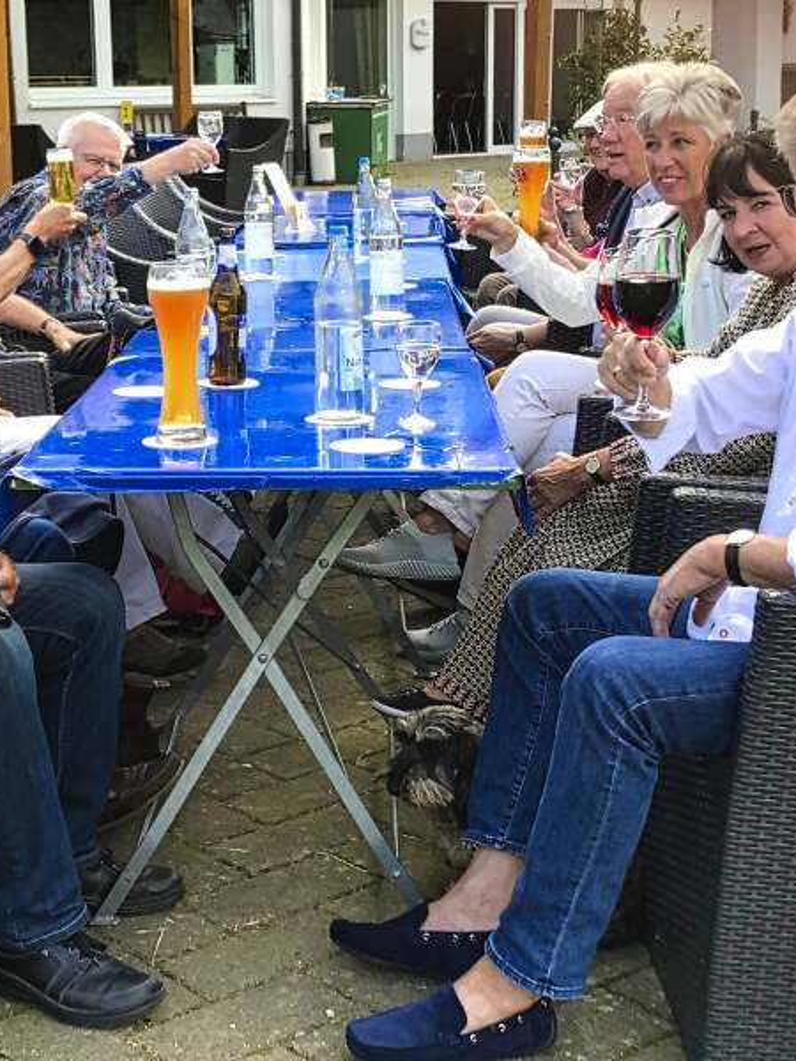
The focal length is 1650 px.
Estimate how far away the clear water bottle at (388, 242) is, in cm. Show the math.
Edge pixels: (386, 178), (389, 323)
True size ≈ 36.7 cm
Size in pixels = sqrt((389 - 386)^2 + (323 - 178)^2) = 145 px
Depth = focal length * true size / size in pixels = 1650 * 36.7 / 145 = 417.6 cm
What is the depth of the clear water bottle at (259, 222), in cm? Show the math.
Edge pixels: (259, 166), (259, 278)
True size ≈ 34.0 cm
Size in pixels = 278 - 166 = 112 px
Depth = focal length * true size / size in pixels = 1650 * 34.0 / 112 = 500.9 cm
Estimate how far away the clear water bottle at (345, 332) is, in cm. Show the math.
Edge pixels: (344, 236), (336, 427)
True size ≈ 35.0 cm
Size in pixels = sqrt((344 - 336)^2 + (427 - 236)^2) = 191 px
Depth = focal length * true size / size in pixels = 1650 * 35.0 / 191 = 302.4 cm
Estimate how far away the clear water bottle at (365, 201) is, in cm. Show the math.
Edge pixels: (367, 157), (359, 257)
True size ≈ 33.7 cm
Size in pixels = sqrt((367 - 359)^2 + (257 - 157)^2) = 100 px
Depth = focal length * true size / size in pixels = 1650 * 33.7 / 100 = 556.1 cm
